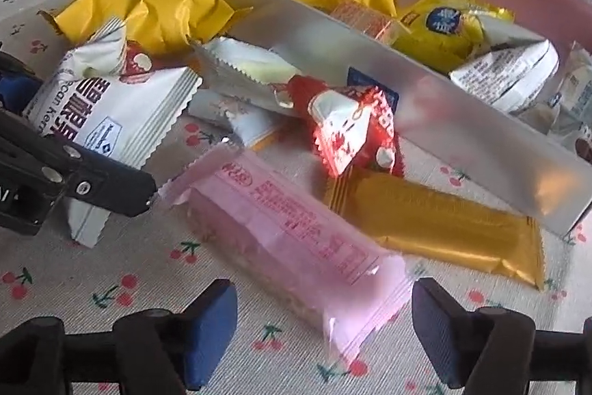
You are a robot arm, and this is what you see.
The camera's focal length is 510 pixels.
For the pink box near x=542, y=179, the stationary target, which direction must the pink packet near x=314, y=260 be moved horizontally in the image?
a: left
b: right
b

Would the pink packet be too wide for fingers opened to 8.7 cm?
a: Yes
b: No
b

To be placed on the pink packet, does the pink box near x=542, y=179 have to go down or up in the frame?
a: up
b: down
b

